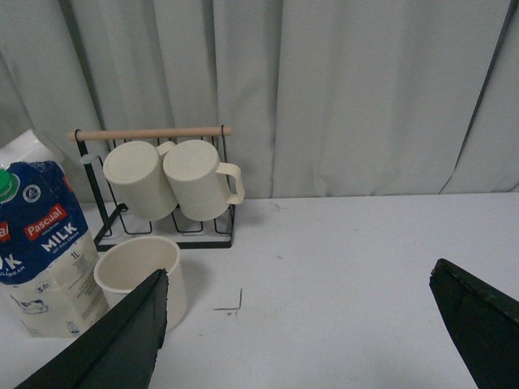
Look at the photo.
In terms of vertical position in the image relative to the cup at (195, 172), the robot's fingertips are further down.
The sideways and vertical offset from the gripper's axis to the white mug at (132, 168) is 17.6 cm to the left and 10.8 cm down.
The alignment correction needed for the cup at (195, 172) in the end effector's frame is 9.2 cm to the left and 11.2 cm down.
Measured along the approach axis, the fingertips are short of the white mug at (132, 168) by 31.0 cm.
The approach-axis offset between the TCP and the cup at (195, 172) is 30.6 cm.
